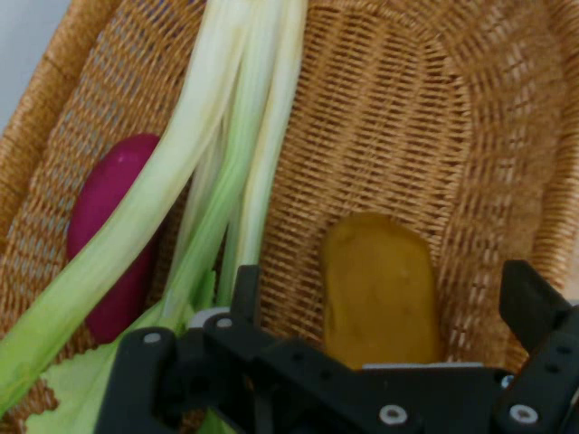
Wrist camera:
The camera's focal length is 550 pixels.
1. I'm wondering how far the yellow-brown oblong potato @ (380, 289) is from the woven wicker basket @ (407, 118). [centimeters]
Roughly 12.0cm.
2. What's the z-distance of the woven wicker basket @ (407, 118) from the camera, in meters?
Roughly 0.315m.
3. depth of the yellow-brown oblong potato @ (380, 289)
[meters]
Roughly 0.238m.
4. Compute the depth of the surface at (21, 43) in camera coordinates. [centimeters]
Roughly 37.1cm.
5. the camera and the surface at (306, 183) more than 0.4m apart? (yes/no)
No.
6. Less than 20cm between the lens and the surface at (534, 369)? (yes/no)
Yes.
